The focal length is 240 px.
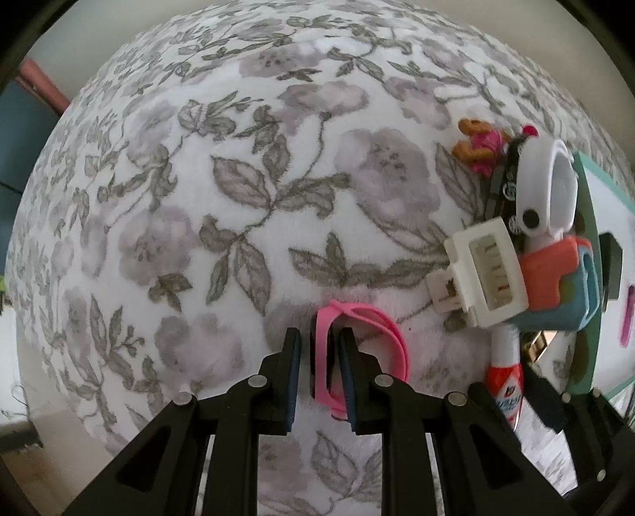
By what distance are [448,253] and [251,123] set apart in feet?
0.512

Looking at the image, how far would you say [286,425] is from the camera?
2.63 inches

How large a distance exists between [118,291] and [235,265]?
10.5 centimetres

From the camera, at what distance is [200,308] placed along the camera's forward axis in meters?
0.132

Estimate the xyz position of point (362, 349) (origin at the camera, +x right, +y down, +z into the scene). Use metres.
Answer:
(0.025, 0.041, 0.124)

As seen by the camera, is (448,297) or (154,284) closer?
(448,297)

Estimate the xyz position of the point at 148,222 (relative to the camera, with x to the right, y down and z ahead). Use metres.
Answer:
(-0.121, -0.036, 0.143)

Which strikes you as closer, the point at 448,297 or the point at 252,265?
the point at 448,297

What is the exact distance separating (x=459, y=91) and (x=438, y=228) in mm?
147

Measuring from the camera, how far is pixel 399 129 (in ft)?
0.460

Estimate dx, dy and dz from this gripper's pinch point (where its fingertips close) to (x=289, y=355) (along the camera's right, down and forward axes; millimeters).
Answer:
(-11, 0, -31)

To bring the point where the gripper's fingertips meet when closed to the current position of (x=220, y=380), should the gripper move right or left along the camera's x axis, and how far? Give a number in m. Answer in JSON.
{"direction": "left", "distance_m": 0.056}

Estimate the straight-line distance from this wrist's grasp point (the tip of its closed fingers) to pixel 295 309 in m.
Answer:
0.019

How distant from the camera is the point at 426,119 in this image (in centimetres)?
14.0

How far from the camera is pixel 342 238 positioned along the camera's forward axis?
0.132m

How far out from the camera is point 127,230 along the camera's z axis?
144 mm

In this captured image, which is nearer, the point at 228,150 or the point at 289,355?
the point at 289,355

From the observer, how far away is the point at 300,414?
120 millimetres

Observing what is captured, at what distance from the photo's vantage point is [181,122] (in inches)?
6.07

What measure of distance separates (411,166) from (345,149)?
4.3 cm

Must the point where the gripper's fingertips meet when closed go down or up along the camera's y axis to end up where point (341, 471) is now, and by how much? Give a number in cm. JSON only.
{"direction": "down", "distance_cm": 8.7}

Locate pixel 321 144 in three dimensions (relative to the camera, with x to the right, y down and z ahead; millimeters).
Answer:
(3, -83, 142)

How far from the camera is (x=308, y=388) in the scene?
0.122 m

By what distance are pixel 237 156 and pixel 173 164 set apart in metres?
0.055

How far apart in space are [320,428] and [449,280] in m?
0.107
